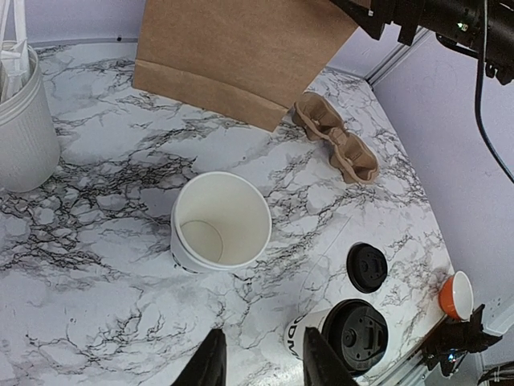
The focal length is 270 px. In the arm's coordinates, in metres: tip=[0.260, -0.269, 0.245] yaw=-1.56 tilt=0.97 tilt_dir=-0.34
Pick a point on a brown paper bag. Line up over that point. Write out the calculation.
Brown paper bag: at (238, 59)
Where the gripper would land: (175, 324)
Error right in the image ≈ 0.023 m
Error up in the image ≈ 0.327 m
Image right, in the arm's axes = (cos(yaw), sin(yaw)) = (cos(-1.56), sin(-1.56)) = (0.011, -1.000)
Image up, in the arm's axes = (-sin(yaw), cos(yaw)) = (1.000, 0.011)
Move = error right · image right + error up · image up = 0.023 · (0.011, -1.000) + 0.327 · (1.000, 0.011) = (0.327, -0.019) m
New position = tip + move = (0.260, -0.269) + (0.327, -0.019) = (0.587, -0.288) m
Length of the move = √(0.327² + (-0.019)²) = 0.328 m
Lined up before the move (within 0.02 m)? 0.328 ≥ 0.02, so no
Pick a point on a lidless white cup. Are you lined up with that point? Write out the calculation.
Lidless white cup: at (220, 212)
Where the gripper would land: (175, 324)
Error right in the image ≈ 0.033 m
Error up in the image ≈ 0.127 m
Image right, in the arm's axes = (cos(yaw), sin(yaw)) = (cos(-1.56), sin(-1.56)) = (0.011, -1.000)
Image up, in the arm's axes = (-sin(yaw), cos(yaw)) = (1.000, 0.011)
Move = error right · image right + error up · image up = 0.033 · (0.011, -1.000) + 0.127 · (1.000, 0.011) = (0.127, -0.032) m
New position = tip + move = (0.260, -0.269) + (0.127, -0.032) = (0.387, -0.301) m
Length of the move = √(0.127² + (-0.032)²) = 0.131 m
Lined up (within 0.02 m)? 0.131 ≥ 0.02, so no
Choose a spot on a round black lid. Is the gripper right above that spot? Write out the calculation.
Round black lid: at (366, 263)
Where the gripper would land: (175, 324)
Error right in the image ≈ 0.300 m
Error up in the image ≈ 0.094 m
Image right, in the arm's axes = (cos(yaw), sin(yaw)) = (cos(-1.56), sin(-1.56)) = (0.011, -1.000)
Image up, in the arm's axes = (-sin(yaw), cos(yaw)) = (1.000, 0.011)
Move = error right · image right + error up · image up = 0.300 · (0.011, -1.000) + 0.094 · (1.000, 0.011) = (0.097, -0.299) m
New position = tip + move = (0.260, -0.269) + (0.097, -0.299) = (0.357, -0.568) m
Length of the move = √(0.097² + (-0.299)²) = 0.314 m
Lined up (within 0.02 m)? 0.314 ≥ 0.02, so no
